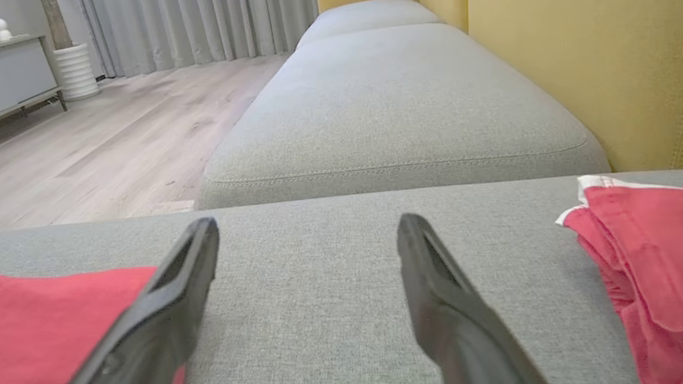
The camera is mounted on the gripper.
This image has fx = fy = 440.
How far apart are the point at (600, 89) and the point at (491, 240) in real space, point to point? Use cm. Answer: about 42.6 cm
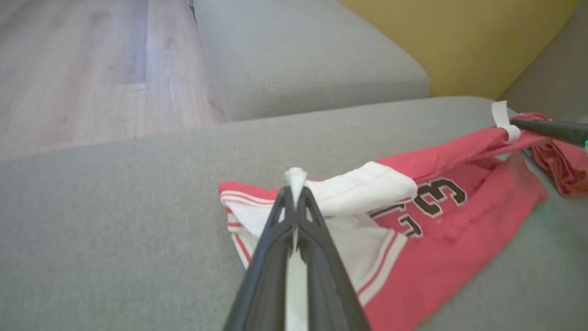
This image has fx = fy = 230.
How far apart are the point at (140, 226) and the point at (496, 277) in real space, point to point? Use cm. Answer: about 36.5 cm
